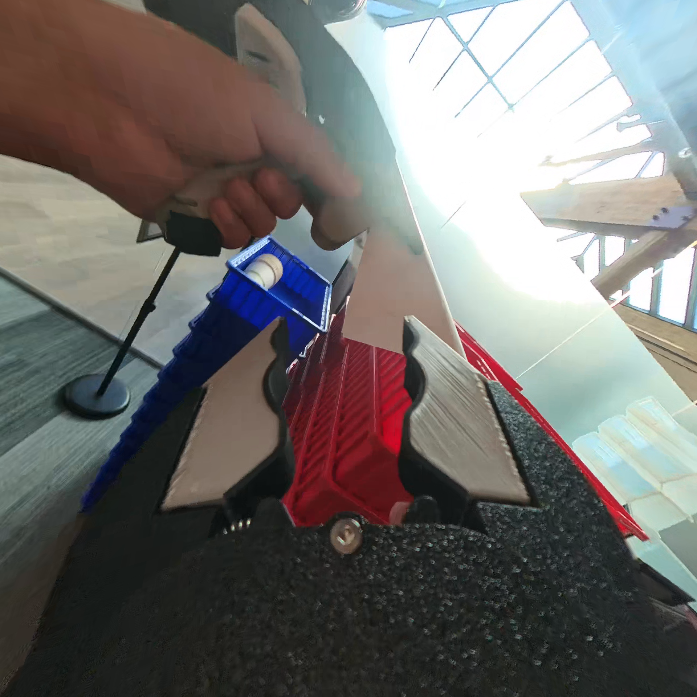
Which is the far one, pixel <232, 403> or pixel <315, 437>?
Pixel <315, 437>.
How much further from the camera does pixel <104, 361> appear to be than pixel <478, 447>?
Around 143.4 cm.
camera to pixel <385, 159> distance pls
Around 16.4 cm.
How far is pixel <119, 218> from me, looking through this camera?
Around 246.8 cm.
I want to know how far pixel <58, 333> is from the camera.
Around 145.6 cm.
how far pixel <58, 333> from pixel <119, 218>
Around 151.9 cm.
